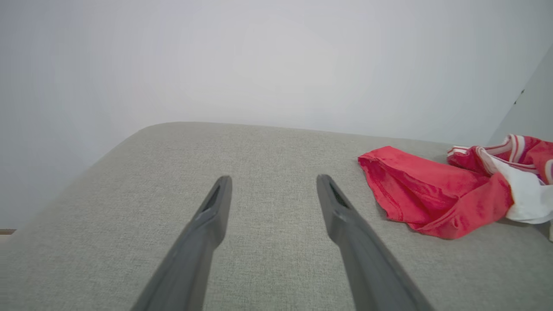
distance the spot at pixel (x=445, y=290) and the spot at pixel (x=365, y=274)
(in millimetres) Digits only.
221
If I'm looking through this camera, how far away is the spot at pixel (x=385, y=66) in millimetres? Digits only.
560
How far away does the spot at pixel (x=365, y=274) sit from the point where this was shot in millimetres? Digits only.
61
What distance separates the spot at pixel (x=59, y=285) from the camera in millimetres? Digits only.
188
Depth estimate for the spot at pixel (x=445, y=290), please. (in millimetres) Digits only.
199
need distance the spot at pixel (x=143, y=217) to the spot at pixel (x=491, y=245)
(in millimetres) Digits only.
415
